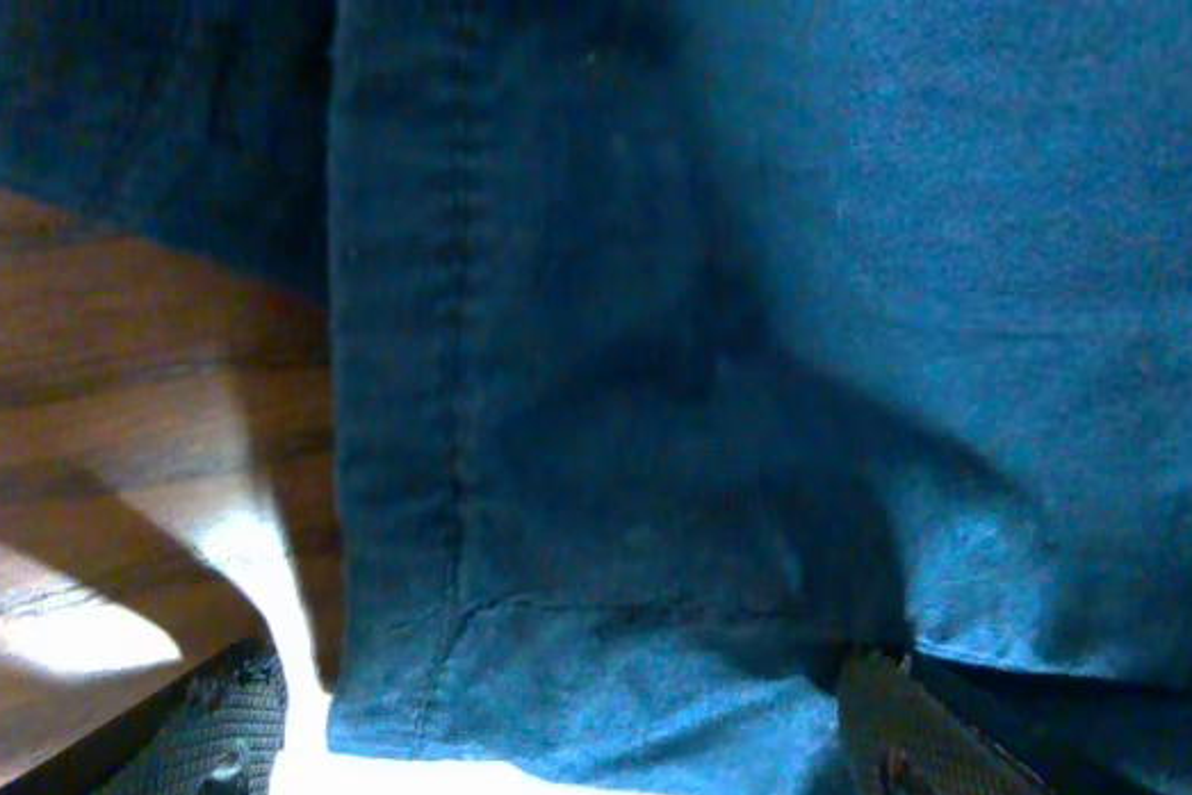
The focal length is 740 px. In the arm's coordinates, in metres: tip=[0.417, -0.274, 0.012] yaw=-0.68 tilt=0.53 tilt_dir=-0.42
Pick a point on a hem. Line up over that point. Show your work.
Hem: at (516, 664)
Spot straight below the gripper: (557, 672)
Gap right in the picture ≈ -0.005 m
Gap up in the picture ≈ 0.003 m
Picture right, in the arm's axes = (cos(yaw), sin(yaw)) = (cos(-0.68), sin(-0.68)) = (0.778, -0.629)
Picture up, in the arm's axes = (-sin(yaw), cos(yaw)) = (0.629, 0.778)
Move = gap right × picture right + gap up × picture up = -0.005 × (0.778, -0.629) + 0.003 × (0.629, 0.778) = (-0.002, 0.005) m
Goal = tip + move = (0.417, -0.274) + (-0.002, 0.005) = (0.415, -0.269) m
Length of the move = √((-0.002)² + 0.005²) = 0.005 m
Lined up before moving (within 0.02 m)? 0.005 < 0.02, so yes
